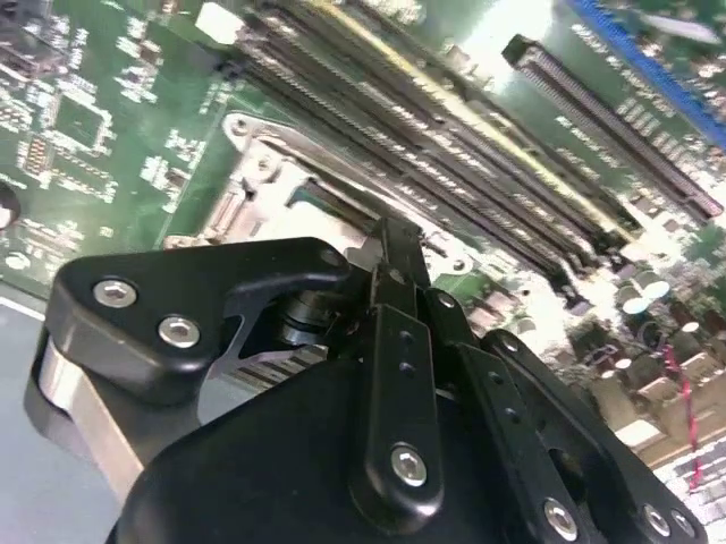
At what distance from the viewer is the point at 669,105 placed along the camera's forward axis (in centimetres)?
13.9

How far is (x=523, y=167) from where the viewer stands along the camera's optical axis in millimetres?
151

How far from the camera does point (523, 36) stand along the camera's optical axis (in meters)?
0.129

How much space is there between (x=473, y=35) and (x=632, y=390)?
0.164 meters

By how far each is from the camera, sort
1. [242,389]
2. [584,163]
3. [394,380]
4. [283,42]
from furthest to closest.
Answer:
[242,389]
[584,163]
[283,42]
[394,380]

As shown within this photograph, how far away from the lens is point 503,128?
5.67 inches

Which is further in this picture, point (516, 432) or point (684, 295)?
point (684, 295)

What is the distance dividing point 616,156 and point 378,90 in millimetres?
82

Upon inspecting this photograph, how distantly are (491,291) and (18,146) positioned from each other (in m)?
0.181

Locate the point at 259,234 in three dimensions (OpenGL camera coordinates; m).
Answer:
(-0.037, 0.013, -0.164)

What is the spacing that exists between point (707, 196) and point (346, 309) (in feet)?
0.419

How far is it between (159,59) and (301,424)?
0.123 metres

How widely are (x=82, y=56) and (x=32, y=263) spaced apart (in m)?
0.094

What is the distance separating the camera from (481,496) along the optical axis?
0.071 m

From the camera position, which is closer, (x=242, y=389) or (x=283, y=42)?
(x=283, y=42)

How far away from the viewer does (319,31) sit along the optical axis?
12.8 centimetres

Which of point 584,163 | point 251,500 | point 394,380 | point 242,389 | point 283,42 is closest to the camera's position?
point 251,500

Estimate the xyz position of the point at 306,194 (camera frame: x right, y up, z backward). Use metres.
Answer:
(-0.019, 0.026, -0.154)

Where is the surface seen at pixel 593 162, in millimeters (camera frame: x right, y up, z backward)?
(78, 36, -150)

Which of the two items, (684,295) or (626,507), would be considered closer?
(626,507)

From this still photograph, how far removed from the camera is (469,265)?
17.6cm

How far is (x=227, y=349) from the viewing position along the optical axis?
3.66 inches

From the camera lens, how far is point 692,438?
0.180 m
